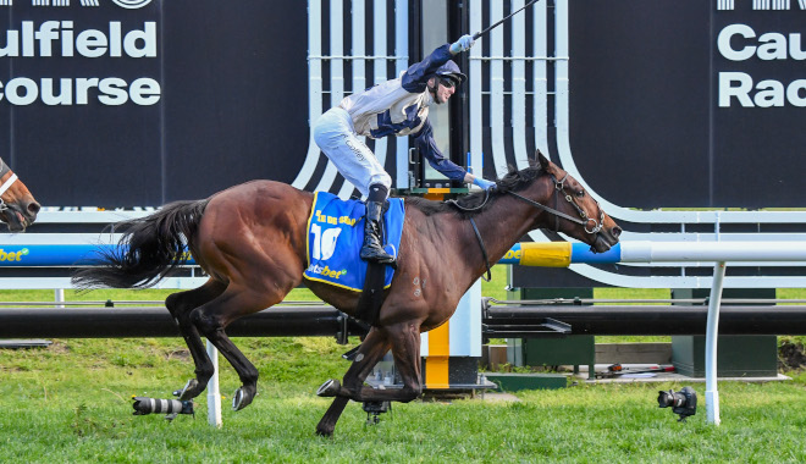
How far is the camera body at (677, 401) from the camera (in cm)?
1130.5
